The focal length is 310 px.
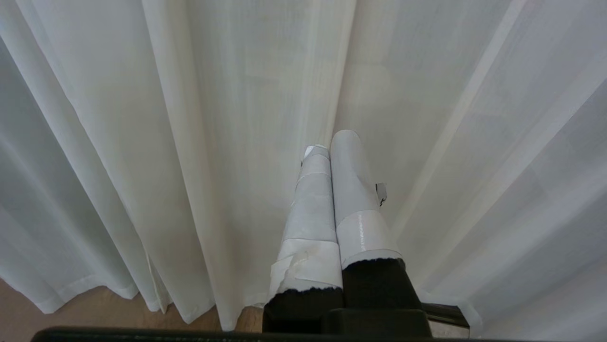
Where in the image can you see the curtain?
(237, 95)

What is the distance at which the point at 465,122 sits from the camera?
1.665 ft

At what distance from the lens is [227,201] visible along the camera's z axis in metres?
0.66

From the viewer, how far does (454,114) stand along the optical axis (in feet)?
1.64

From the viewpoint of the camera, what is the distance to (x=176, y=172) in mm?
601

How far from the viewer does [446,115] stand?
1.651 feet

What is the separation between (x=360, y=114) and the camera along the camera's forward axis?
51.5 cm
